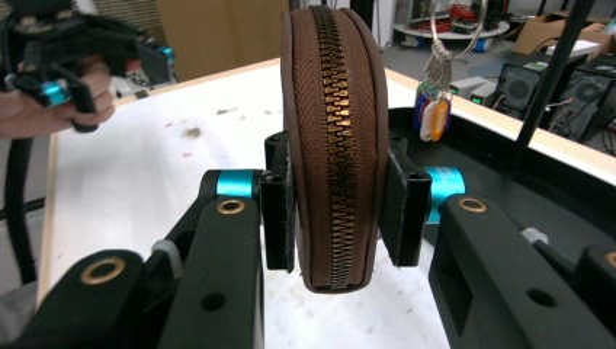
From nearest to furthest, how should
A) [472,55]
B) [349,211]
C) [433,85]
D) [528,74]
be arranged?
[349,211]
[433,85]
[528,74]
[472,55]

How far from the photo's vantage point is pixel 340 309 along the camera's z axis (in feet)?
0.744

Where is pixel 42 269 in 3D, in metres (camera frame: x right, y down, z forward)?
(-0.228, 0.082, 0.270)

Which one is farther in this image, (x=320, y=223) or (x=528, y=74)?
(x=528, y=74)

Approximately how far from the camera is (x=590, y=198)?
0.283m

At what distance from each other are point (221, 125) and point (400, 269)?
0.316m

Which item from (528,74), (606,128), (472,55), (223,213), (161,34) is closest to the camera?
(223,213)

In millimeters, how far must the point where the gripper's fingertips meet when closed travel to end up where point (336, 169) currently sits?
24

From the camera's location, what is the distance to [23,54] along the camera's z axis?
235 millimetres

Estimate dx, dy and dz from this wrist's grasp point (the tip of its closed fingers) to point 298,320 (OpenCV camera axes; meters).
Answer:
(-0.015, 0.097, 0.110)

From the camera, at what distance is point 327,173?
9.1 cm

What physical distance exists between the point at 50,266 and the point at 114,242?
2.01 inches

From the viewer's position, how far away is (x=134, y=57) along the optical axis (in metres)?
0.275

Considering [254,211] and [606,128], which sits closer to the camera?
[254,211]

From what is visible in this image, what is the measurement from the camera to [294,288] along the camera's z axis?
0.242 m

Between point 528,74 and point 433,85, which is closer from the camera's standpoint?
point 433,85

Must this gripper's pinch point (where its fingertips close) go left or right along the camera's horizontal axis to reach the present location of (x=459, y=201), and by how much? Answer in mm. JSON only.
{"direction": "right", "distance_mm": 27}

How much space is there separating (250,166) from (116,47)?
0.172 meters

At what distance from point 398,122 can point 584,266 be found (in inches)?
14.32

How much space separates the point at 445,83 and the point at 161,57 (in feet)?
0.908

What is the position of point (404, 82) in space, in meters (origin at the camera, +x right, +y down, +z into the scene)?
(0.167, -0.158, 0.544)

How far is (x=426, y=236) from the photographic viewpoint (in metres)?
0.267

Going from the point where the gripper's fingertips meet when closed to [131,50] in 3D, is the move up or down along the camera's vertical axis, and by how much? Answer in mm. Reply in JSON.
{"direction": "up", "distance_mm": 114}

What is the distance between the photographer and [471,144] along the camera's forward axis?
36.5 cm

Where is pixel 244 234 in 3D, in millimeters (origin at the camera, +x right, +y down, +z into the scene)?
(-13, 12, 63)

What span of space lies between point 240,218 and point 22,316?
0.397 meters

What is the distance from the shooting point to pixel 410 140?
0.393m
